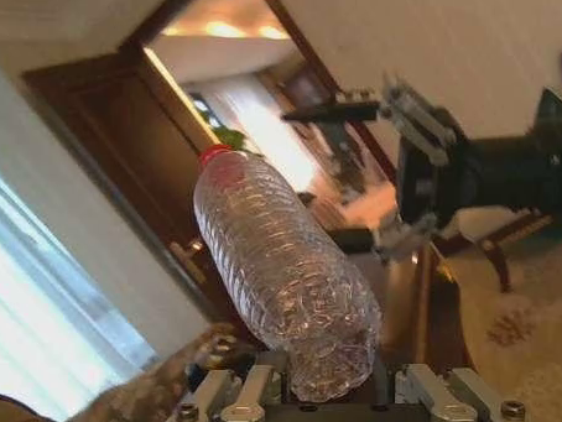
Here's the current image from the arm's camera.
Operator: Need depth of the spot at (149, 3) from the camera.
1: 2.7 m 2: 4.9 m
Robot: 1
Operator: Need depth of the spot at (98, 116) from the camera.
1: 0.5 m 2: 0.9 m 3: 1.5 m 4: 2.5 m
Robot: 4
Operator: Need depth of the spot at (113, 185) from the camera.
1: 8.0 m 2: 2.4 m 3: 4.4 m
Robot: 2
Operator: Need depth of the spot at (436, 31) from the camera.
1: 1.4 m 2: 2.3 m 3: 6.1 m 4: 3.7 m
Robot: 2
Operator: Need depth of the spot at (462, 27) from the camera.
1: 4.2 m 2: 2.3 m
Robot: 2
